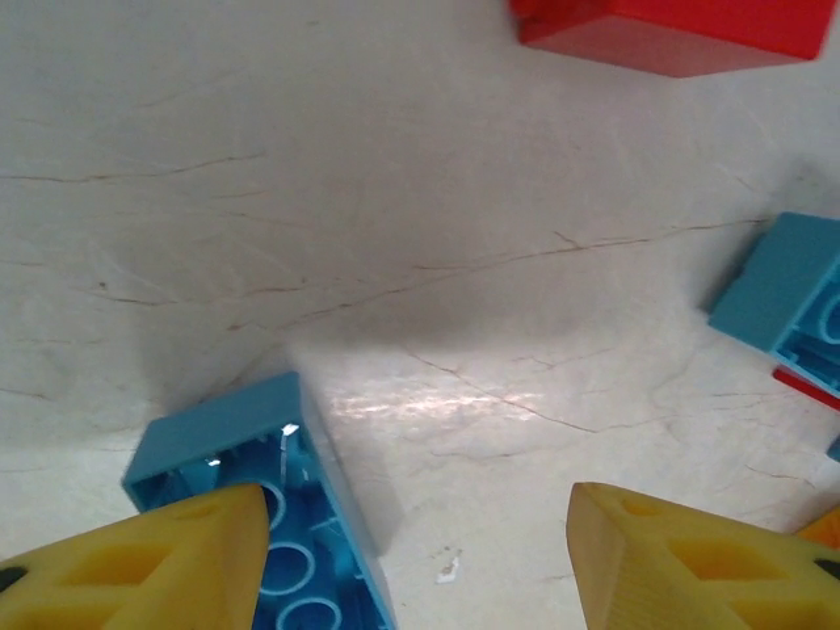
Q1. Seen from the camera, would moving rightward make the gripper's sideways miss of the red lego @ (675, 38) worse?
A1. No

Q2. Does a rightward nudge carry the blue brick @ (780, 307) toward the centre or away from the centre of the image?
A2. Away from the centre

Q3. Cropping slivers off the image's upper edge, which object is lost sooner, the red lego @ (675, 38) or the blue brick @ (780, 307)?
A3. The red lego

